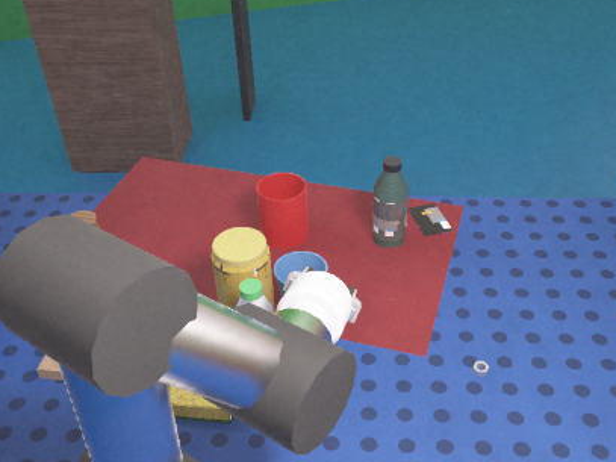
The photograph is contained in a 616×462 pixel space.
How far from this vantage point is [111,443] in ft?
1.94

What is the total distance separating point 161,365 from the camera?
1.808 ft

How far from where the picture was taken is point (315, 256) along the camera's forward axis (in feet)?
3.53

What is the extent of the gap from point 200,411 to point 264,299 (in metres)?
0.17

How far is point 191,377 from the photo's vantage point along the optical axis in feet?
1.90

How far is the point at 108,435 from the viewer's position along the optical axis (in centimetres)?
58.6

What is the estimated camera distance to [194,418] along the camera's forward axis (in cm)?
92.6

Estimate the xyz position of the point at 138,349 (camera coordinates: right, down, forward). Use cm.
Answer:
(-12.7, 8.9, 52.0)

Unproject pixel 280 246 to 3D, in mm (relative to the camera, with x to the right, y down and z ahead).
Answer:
(-47, 27, 1205)

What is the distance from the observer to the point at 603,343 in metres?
1.01

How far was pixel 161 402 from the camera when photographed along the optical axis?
603 mm

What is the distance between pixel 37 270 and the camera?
515 mm

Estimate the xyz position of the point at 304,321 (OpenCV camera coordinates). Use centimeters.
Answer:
(-0.3, 9.3, 70.7)
